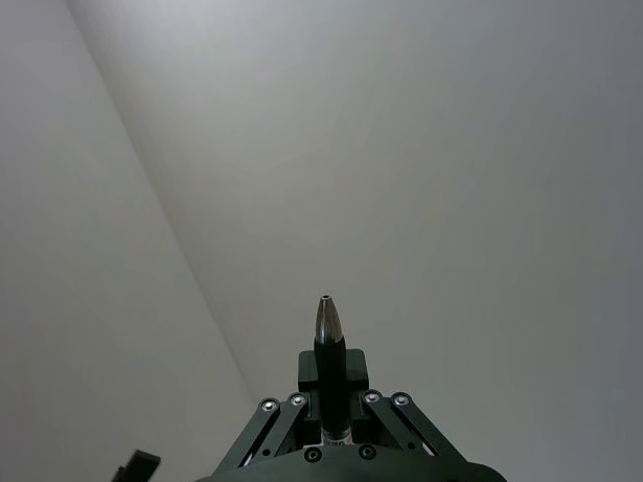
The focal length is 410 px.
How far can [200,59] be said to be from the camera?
1.750 ft

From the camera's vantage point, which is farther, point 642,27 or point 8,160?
point 8,160

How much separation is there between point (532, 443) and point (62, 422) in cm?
73.6

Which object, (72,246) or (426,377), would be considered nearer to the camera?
(426,377)

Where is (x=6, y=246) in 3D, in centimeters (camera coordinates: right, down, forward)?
(-52.8, 0.9, 68.5)

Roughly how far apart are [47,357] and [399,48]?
747 millimetres

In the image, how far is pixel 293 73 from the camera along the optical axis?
416mm

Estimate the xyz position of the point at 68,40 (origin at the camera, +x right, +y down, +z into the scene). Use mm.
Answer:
(-481, -382, 775)

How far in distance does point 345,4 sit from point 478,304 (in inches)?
11.18

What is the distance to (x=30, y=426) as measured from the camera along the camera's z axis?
26.87 inches

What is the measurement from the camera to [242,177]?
1.904ft

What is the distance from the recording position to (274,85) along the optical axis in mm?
444

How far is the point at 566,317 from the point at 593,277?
0.04 metres

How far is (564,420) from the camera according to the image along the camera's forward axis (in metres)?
0.35

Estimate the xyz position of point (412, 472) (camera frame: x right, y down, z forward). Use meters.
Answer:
(0.022, 0.056, 0.100)

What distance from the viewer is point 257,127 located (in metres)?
0.50

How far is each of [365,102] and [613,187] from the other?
0.667ft

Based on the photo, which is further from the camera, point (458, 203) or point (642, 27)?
point (458, 203)

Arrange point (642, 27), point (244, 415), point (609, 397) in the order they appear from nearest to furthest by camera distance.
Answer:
point (642, 27), point (609, 397), point (244, 415)

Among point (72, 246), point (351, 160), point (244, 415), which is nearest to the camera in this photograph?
point (351, 160)

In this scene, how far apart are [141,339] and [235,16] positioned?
626mm

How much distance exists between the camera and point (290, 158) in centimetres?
47.9

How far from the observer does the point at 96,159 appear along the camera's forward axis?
0.79m
